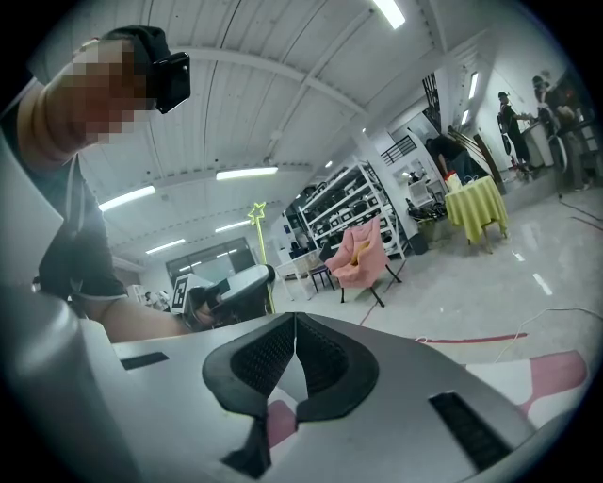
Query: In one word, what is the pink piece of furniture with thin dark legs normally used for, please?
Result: Sitting
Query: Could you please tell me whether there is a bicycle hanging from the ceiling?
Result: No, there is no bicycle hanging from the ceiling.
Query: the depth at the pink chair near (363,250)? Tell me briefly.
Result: 5 feet.
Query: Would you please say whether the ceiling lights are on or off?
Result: Switched on
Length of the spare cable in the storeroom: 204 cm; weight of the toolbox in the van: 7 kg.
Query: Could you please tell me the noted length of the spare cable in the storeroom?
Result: The spare cable in the storeroom is noted as 204 cm long.
